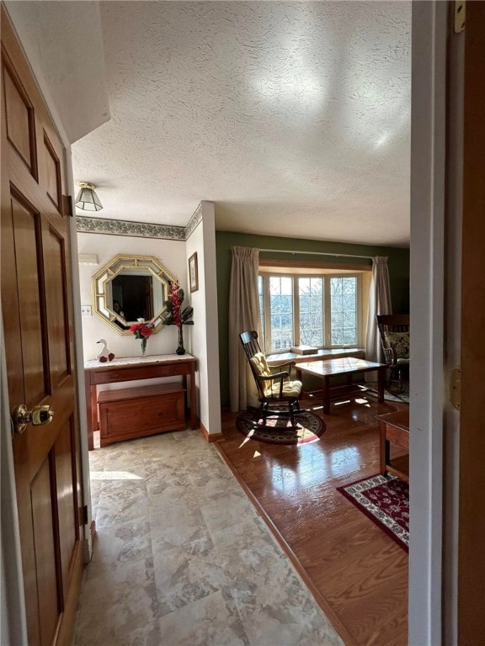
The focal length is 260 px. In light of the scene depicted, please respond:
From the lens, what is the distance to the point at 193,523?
1.64 meters

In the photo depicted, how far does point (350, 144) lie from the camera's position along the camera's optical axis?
170 centimetres

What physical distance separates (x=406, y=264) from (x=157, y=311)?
456cm

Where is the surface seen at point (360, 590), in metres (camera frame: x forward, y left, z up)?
(1.24, -0.55, -1.25)

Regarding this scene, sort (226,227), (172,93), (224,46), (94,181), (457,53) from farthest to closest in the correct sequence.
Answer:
(226,227)
(94,181)
(172,93)
(224,46)
(457,53)

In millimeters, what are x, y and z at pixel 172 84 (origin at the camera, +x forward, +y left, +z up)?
(1207, 321, 1089)

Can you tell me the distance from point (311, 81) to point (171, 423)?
2.91 metres

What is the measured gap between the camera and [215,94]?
1267 millimetres

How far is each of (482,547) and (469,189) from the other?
0.70 meters

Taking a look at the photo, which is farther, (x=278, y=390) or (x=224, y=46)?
(x=278, y=390)

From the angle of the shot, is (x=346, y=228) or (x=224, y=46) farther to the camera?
(x=346, y=228)

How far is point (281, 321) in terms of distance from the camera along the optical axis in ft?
14.0

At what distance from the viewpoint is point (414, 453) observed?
647 mm

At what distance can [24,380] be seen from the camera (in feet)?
2.39

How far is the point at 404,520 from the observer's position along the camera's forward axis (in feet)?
5.30

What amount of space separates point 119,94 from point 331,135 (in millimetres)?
1168

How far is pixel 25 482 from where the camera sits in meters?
0.70

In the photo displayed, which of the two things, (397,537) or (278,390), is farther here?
(278,390)

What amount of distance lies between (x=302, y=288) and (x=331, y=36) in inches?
138

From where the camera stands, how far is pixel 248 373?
360 centimetres

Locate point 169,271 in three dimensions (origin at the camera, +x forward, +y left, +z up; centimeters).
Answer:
(324, 89, 63)

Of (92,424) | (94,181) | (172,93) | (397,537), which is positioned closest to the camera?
(172,93)

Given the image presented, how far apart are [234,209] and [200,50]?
5.71 ft
